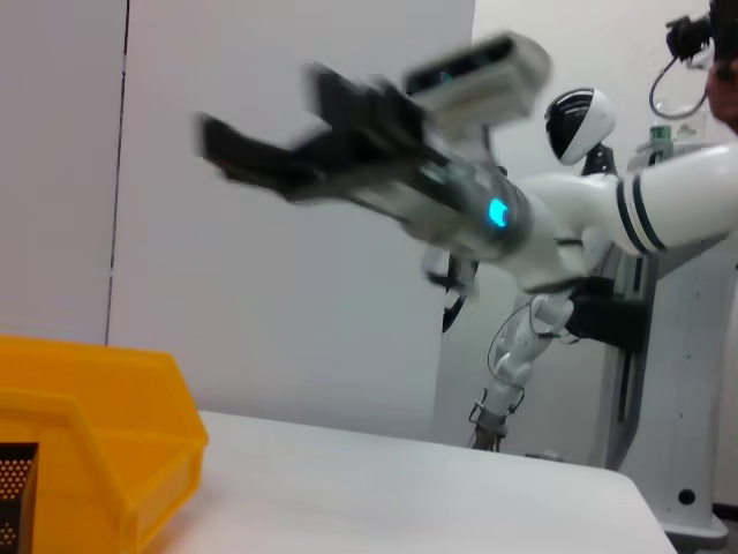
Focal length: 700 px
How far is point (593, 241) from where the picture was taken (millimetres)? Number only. 1797
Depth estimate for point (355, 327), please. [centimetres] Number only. 83.0
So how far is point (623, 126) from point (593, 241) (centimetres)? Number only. 79.5
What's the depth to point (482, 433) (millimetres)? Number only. 1955
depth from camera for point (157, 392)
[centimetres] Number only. 52.1
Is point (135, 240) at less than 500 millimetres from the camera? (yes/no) No.
